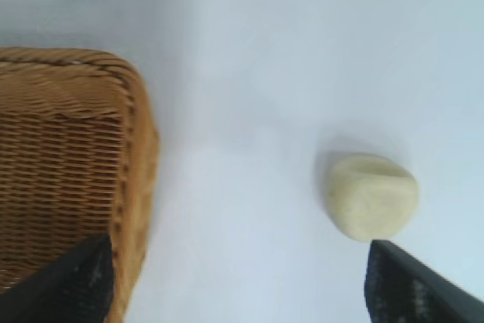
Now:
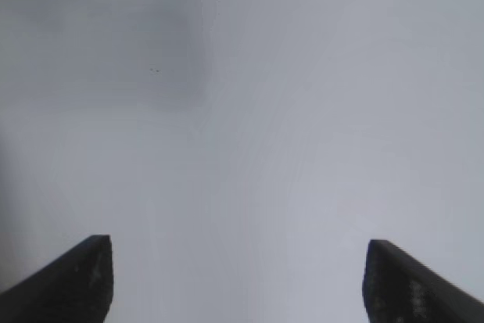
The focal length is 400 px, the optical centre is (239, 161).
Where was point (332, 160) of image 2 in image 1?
[421, 60]
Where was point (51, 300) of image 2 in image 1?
on the gripper
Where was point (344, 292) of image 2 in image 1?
[422, 216]
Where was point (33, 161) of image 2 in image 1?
[109, 41]
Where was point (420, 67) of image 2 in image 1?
out of view
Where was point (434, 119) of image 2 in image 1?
out of view
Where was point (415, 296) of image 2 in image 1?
on the gripper
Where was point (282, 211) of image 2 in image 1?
[358, 115]
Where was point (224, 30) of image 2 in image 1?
out of view
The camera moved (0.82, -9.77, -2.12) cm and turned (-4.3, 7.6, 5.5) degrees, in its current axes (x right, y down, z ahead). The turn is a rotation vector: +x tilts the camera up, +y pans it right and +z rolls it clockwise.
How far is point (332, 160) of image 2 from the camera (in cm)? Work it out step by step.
Same point in image 1: (421, 60)
Lens distortion: small
Corrected for the turn = (421, 60) rotated by (4.3, -7.6, -5.5) degrees = (352, 19)
Shift in y = 19 - 160 = -141 px
Pixels from centre = 19 - 161 = -142 px
Depth = (focal length · move down - pixels from centre · move ahead) / shift = (400 · (-9.77) - (-142) · (-2.12)) / (-141) = (-3908 - 301.04) / (-141) = -4209.04 / (-141) = 29.9 cm
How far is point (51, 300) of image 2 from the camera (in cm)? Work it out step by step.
Same point in image 1: it moves with the camera, so can't triangulate
Estimated depth ≈ 8.4 cm
